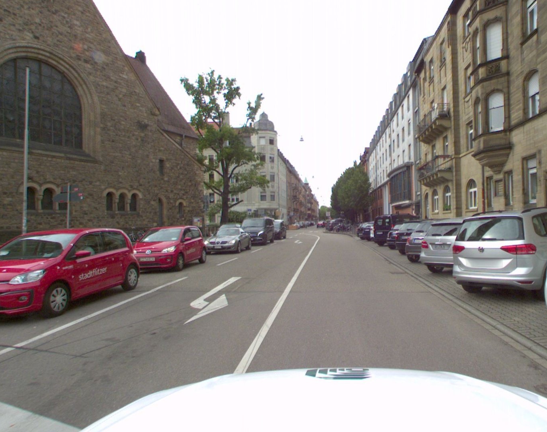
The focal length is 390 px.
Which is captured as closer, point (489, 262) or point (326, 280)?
point (489, 262)

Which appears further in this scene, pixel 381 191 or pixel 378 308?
pixel 381 191

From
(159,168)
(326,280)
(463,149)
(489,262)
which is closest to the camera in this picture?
(489,262)

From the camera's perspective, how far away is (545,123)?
47.8ft

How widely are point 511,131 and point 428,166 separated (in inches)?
434

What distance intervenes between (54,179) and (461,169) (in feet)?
88.4

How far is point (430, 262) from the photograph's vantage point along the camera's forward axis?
9.99 metres

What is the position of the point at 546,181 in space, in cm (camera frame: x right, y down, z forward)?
(1138, -142, 1462)

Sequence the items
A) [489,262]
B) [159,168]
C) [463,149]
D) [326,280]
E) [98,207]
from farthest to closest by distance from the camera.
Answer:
[159,168]
[98,207]
[463,149]
[326,280]
[489,262]

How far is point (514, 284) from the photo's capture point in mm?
6075

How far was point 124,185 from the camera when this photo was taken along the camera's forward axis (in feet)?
105

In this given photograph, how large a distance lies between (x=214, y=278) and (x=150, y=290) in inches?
82.3

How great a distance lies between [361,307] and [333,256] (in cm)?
1030

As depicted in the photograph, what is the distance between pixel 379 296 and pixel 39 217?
25451mm

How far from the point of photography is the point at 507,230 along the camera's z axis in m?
6.97

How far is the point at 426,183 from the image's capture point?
101 feet

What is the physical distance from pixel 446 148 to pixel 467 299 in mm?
23786

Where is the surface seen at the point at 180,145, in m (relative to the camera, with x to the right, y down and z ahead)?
(-9.26, -7.26, 42.72)

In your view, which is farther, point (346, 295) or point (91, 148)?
point (91, 148)

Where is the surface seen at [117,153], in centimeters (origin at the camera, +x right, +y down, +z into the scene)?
(-1147, -466, 3172)

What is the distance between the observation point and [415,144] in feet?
131

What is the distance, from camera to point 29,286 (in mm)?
6795

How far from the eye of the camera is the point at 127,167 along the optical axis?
32.4 metres
